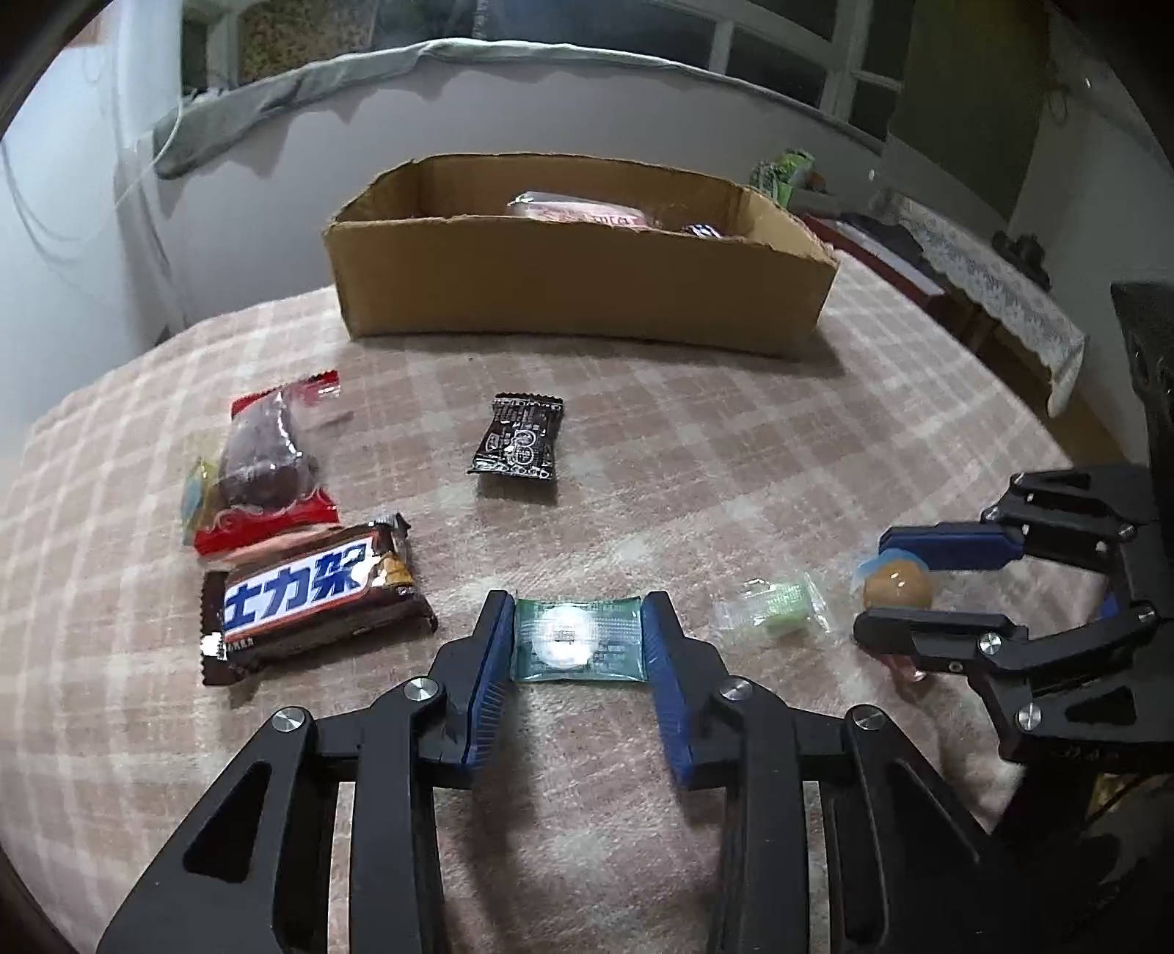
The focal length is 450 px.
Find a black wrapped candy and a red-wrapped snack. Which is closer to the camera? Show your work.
Black wrapped candy: at (519, 447), depth ≈ 15.8 cm
Red-wrapped snack: at (261, 463), depth ≈ 11.9 cm
Compare the depths: 11.9 < 15.8
Closer: red-wrapped snack
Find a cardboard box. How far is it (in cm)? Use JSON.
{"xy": [580, 287], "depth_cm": 19.2}
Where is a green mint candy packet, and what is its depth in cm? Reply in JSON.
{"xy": [578, 639], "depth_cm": 12.2}
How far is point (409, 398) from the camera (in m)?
0.182
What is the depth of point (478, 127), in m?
0.495
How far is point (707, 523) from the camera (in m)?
0.154
